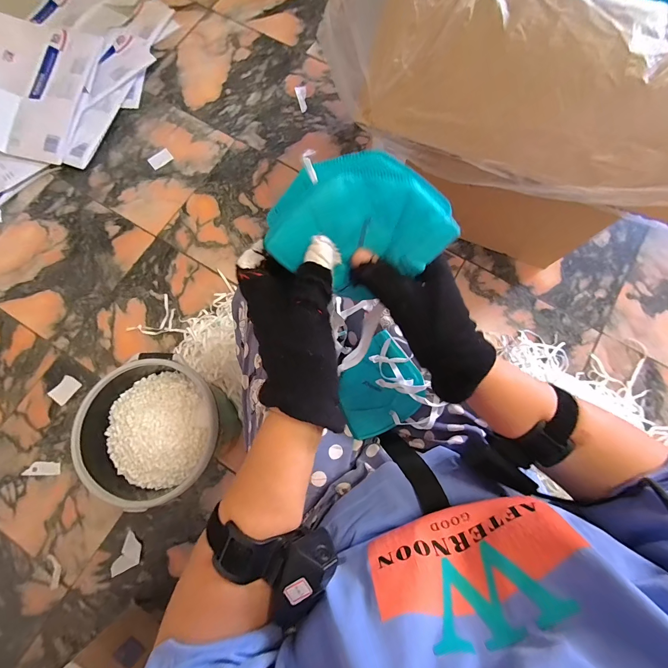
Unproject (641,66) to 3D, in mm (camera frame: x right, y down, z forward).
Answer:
(348, -302, 359)

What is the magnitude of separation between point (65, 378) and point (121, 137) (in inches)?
30.11

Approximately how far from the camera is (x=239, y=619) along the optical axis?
0.239 m

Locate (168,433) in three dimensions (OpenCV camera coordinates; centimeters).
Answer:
(-30.4, 18.3, 58.6)

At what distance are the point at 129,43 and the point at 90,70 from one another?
16.0cm

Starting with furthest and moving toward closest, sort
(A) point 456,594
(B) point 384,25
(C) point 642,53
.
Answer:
1. (B) point 384,25
2. (C) point 642,53
3. (A) point 456,594

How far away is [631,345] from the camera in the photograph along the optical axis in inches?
34.05

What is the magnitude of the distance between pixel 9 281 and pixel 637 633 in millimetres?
1338

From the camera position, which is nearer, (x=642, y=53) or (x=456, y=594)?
(x=456, y=594)

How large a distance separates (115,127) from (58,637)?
1381 millimetres

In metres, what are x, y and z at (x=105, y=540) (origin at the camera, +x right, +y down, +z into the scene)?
(-0.541, 0.488, 0.753)

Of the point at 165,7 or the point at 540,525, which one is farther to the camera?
the point at 165,7

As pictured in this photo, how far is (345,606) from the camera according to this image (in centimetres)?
22.5

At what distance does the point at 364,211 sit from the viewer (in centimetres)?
23.7

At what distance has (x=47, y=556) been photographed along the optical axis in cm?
74.3

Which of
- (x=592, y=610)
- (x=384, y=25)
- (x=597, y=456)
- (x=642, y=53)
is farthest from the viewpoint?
(x=384, y=25)

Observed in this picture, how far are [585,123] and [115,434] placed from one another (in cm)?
89.4

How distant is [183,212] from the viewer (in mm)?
957

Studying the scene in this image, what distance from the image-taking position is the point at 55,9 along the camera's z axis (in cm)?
104.9

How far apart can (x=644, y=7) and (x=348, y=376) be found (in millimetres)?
539

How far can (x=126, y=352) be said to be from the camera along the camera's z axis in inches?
33.38

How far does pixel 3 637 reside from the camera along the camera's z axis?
0.692m

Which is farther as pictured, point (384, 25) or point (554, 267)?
point (554, 267)
